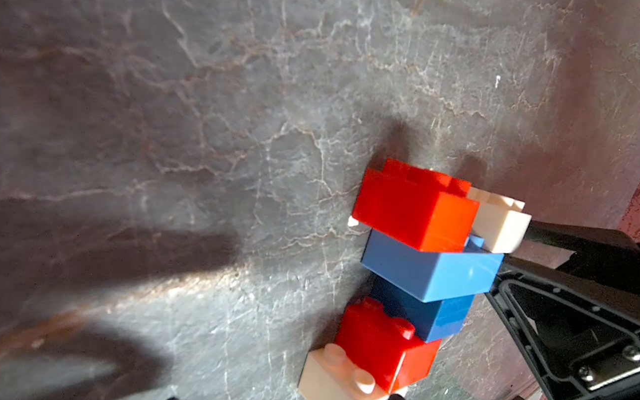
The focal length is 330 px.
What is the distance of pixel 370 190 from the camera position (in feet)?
0.42

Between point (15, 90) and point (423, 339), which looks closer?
point (15, 90)

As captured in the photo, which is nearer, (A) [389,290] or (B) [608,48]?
(A) [389,290]

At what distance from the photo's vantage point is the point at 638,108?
40.3cm

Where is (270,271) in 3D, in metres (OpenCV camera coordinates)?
(-0.018, 0.024, 0.114)

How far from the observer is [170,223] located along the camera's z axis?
8.5 centimetres

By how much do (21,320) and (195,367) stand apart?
0.171 ft

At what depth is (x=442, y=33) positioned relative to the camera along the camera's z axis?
13.9 centimetres

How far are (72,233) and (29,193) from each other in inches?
0.45

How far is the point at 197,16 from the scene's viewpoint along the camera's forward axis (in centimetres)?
7.7

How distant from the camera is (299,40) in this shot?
0.10 metres

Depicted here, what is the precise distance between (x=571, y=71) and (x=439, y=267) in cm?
19.3

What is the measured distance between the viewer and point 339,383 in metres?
0.13

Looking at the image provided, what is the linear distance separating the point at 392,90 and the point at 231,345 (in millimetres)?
103

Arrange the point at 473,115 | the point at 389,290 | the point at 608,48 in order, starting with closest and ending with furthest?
the point at 389,290
the point at 473,115
the point at 608,48

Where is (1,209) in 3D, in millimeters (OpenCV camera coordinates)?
(-64, 2, 60)

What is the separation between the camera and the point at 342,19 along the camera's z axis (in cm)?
10.5

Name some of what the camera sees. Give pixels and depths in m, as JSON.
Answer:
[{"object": "white stem brick", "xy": [343, 391], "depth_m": 0.128}]
